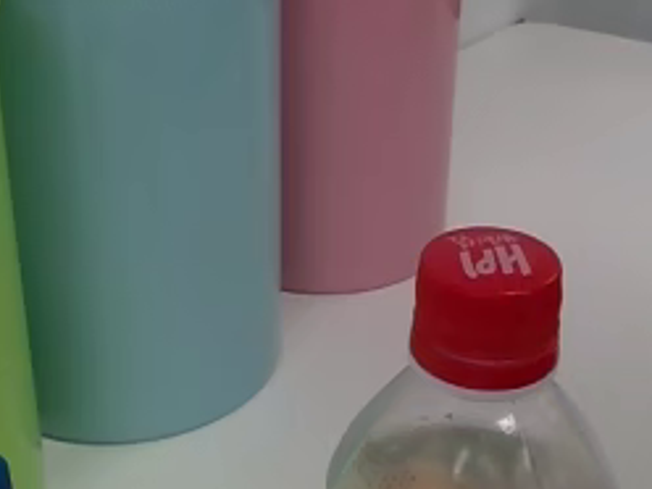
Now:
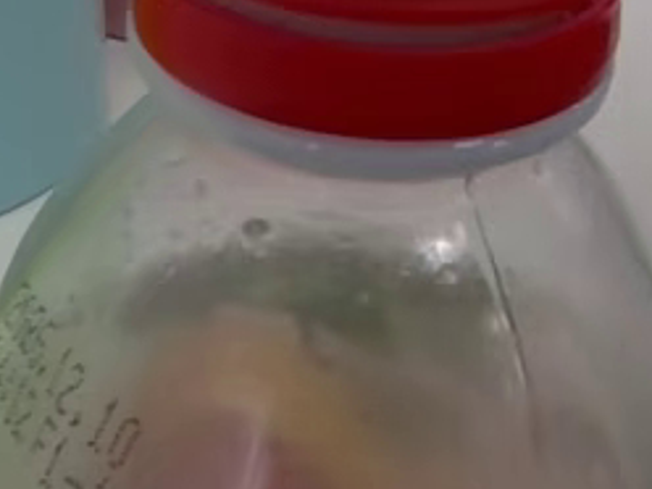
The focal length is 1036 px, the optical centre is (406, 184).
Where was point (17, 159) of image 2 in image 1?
[226, 379]
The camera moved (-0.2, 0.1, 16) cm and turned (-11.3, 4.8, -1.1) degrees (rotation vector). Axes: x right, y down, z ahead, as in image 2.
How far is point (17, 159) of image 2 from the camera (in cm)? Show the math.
Same point in image 1: (226, 379)
Lens distortion: small
Without the rotation = (226, 379) rotated by (11.3, -4.8, 1.1) degrees = (137, 170)
Parallax in x = 137 - 17 = 120 px
Pixels from centre = 137 - 406 = -269 px
Depth = (focal length · move right - pixels from centre · move ahead) / parallax = (1036 · (-0.2) - (-269) · 16) / 120 = (-207.2 - (-4304)) / 120 = 4096.8 / 120 = 34.1 cm
